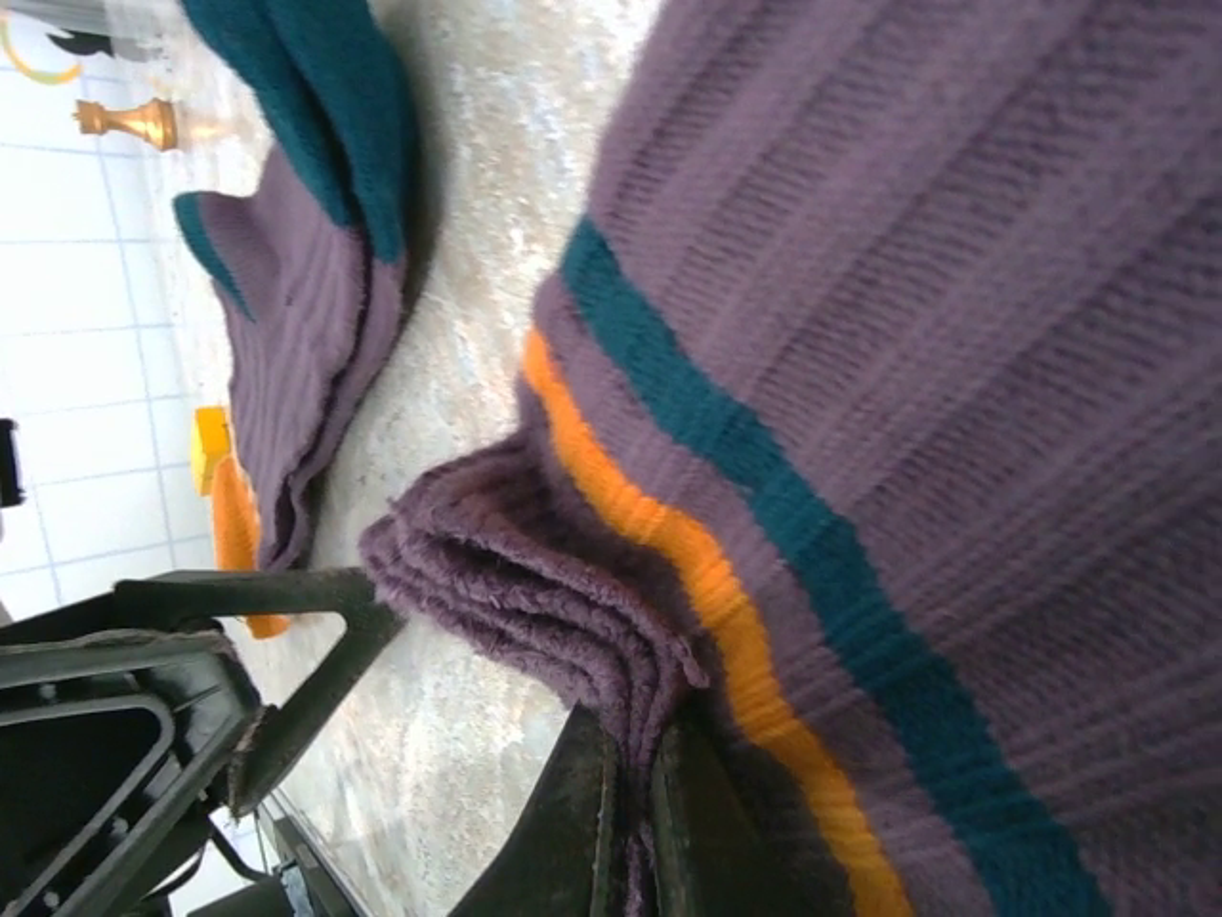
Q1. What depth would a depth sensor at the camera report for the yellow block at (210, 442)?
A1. About 44.8 cm

